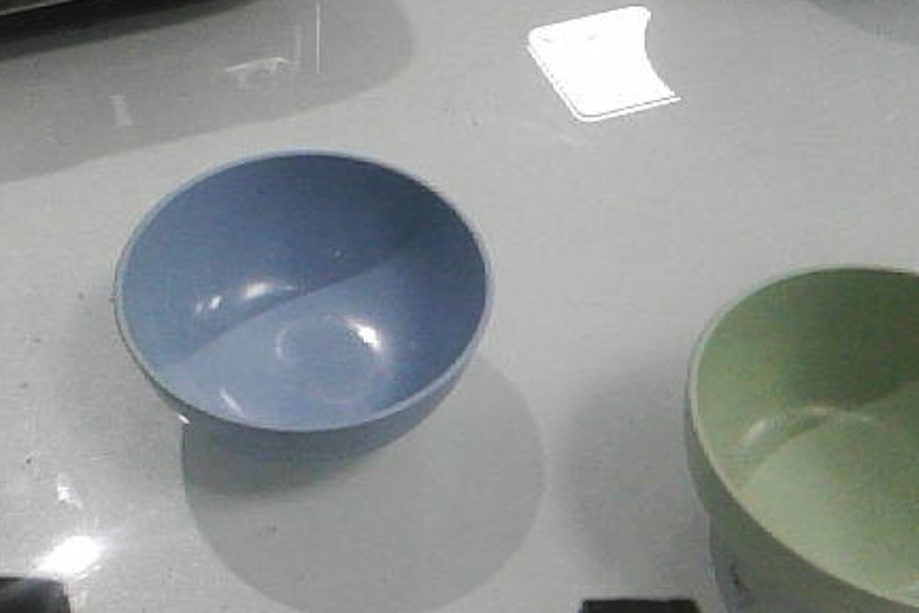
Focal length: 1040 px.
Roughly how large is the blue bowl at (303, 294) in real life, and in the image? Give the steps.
Physical size ≈ 13.1 cm
Edge pixels: (115, 304), (488, 304)
Apparent size = 488 - 115 = 373 px
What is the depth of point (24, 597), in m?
0.10
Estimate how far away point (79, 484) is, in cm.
38.7
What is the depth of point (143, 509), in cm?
38.1
